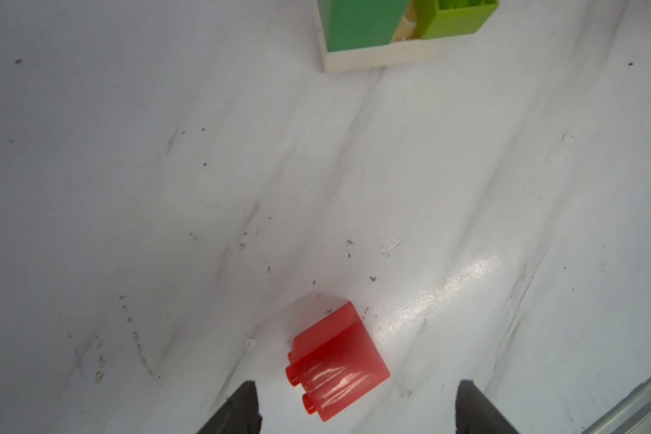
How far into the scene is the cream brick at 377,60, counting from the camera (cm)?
14.9 cm, roughly.

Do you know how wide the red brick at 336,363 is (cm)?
I'd put it at 3.7 cm.

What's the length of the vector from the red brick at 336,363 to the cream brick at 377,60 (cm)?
About 14.6 cm, straight-line.

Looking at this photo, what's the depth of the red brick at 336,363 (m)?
Somewhere near 0.130 m.

